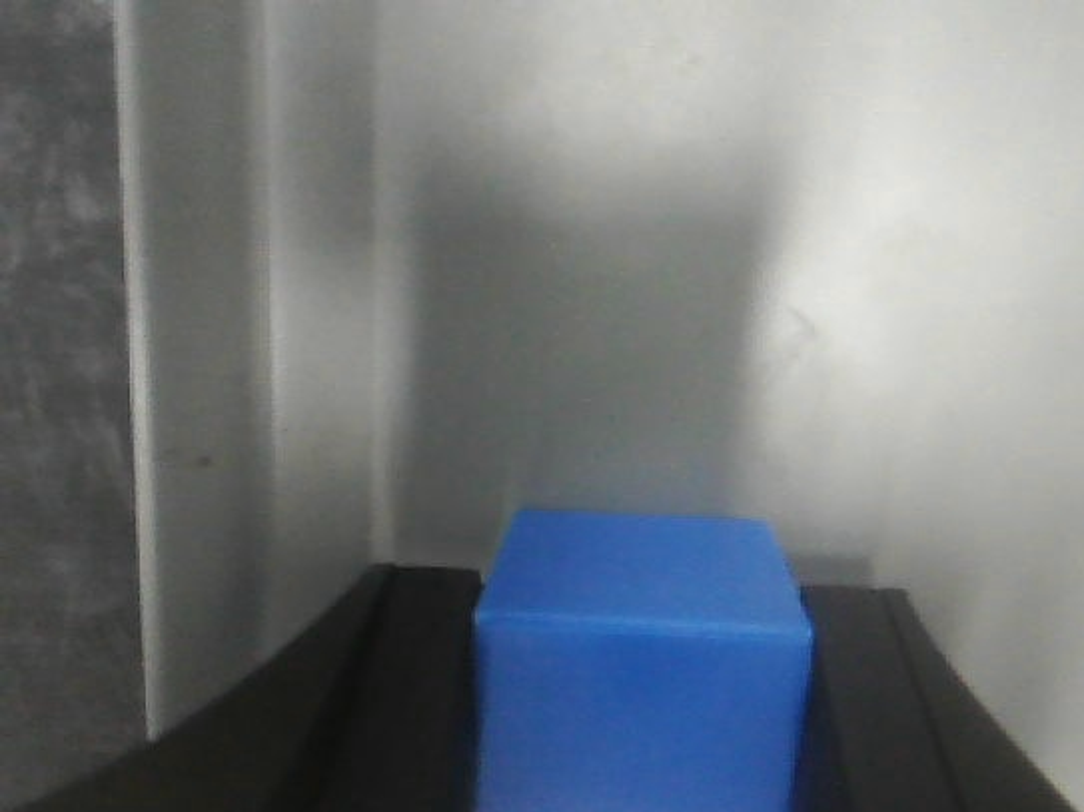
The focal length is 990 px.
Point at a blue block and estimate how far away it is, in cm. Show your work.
Pixel: (645, 639)
Opposite edges: (482, 708), (801, 719)
Apparent size = √((801 - 482)² + (719 - 708)²) = 319 px
True size ≈ 3.4 cm
Distance from the camera = focal length · true size / apparent size = 990 · 3.4 / 319 = 10.6 cm
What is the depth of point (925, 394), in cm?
13.1
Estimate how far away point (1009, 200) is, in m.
0.126
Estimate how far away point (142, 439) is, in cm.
12.2
